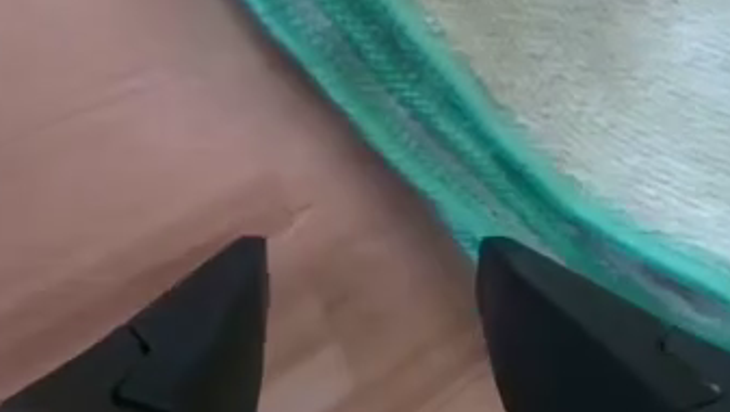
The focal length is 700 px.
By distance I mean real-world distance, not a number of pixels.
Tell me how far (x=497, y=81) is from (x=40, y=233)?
0.08m

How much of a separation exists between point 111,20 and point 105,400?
0.193 ft

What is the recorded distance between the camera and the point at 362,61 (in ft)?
0.38

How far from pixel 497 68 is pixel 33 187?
0.08 m

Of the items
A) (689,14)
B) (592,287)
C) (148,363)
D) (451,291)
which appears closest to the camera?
(148,363)

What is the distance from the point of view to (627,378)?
0.07 metres

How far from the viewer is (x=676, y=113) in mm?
155

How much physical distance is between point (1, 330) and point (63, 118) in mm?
29

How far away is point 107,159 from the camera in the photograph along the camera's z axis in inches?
3.83

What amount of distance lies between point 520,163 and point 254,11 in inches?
2.12

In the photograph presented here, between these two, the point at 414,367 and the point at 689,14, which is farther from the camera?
the point at 689,14

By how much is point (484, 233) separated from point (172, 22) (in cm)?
6.4

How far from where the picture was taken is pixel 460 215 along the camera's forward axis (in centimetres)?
12.4

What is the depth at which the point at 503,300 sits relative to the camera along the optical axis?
0.10 m

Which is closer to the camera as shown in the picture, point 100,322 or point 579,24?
point 100,322

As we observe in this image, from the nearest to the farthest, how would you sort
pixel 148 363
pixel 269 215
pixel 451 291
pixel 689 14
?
pixel 148 363 → pixel 269 215 → pixel 451 291 → pixel 689 14

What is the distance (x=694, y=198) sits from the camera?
0.503 ft

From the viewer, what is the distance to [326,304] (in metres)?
0.12

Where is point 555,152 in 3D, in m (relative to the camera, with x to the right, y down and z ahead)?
(0.036, -0.010, 0.136)

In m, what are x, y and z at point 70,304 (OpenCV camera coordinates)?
(-0.041, 0.014, 0.095)

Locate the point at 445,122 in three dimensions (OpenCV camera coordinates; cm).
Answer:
(1.4, -1.5, 12.2)

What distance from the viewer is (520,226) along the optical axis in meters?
0.13

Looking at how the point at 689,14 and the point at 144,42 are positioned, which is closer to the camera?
the point at 144,42
